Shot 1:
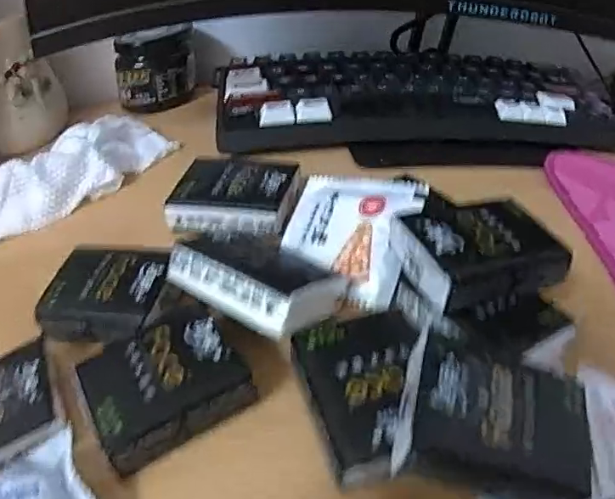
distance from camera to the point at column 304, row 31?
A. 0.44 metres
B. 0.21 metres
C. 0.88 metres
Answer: A. 0.44 metres
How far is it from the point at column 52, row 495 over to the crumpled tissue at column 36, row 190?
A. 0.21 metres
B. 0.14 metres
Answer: A. 0.21 metres
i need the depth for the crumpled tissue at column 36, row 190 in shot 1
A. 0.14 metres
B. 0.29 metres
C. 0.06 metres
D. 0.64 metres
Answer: B. 0.29 metres
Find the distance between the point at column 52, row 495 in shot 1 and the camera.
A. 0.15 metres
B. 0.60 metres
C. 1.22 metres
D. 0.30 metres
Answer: A. 0.15 metres
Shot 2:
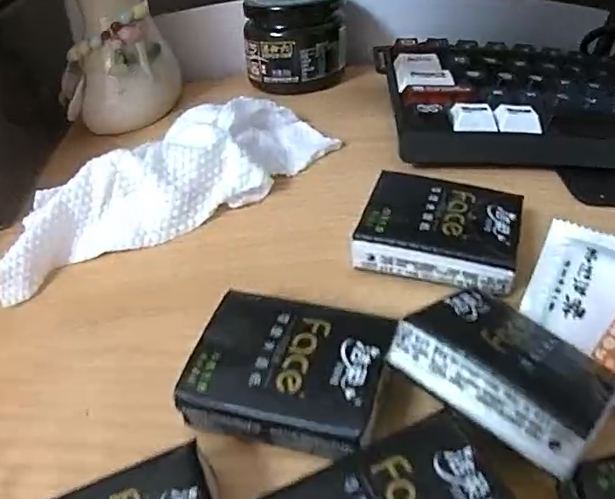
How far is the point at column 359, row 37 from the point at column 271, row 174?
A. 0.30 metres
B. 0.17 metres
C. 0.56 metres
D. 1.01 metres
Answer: B. 0.17 metres
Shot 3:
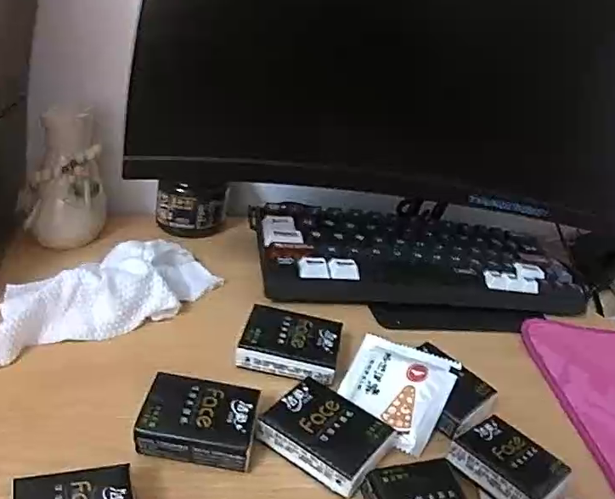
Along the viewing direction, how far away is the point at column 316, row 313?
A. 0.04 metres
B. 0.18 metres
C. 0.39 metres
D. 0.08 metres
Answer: C. 0.39 metres
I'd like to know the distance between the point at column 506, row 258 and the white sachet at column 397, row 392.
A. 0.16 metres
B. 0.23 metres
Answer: B. 0.23 metres
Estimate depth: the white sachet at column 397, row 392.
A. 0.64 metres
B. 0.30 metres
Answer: B. 0.30 metres
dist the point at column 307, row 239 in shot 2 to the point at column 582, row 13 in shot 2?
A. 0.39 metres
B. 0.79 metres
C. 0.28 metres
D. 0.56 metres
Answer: C. 0.28 metres
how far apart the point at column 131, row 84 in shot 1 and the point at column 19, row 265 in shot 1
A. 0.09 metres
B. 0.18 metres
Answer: B. 0.18 metres
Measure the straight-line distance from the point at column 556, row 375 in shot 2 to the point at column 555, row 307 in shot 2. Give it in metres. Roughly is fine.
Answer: 0.05 metres.
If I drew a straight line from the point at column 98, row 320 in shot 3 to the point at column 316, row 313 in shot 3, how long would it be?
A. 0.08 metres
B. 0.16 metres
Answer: B. 0.16 metres
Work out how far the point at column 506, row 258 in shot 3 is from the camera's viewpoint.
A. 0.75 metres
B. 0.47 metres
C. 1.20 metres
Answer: B. 0.47 metres
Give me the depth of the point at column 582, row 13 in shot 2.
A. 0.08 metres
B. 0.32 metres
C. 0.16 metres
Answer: B. 0.32 metres
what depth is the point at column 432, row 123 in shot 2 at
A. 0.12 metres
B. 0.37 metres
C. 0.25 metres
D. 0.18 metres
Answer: C. 0.25 metres
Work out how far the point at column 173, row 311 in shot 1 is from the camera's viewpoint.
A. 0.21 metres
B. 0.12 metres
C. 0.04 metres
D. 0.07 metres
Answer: A. 0.21 metres
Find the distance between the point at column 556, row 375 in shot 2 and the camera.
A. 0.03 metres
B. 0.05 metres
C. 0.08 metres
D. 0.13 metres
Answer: D. 0.13 metres
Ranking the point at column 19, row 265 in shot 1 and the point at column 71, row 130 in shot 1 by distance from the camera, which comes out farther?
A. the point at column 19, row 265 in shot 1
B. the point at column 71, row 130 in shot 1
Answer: B. the point at column 71, row 130 in shot 1
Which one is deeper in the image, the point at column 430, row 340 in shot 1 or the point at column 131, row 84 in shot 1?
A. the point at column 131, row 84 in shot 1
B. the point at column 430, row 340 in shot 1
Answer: A. the point at column 131, row 84 in shot 1
